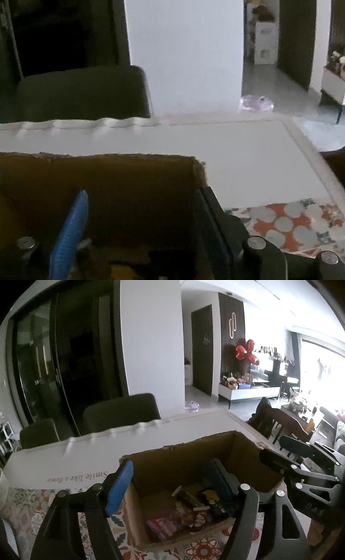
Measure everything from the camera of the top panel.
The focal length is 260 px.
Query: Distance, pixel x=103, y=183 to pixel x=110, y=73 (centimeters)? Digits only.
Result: 44.4
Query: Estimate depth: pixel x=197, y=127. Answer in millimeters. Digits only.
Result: 566
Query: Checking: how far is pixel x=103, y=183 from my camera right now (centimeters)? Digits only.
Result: 24.4
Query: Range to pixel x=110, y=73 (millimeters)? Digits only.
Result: 626
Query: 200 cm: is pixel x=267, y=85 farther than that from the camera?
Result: Yes.
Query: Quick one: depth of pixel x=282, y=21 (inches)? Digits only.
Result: 113.6
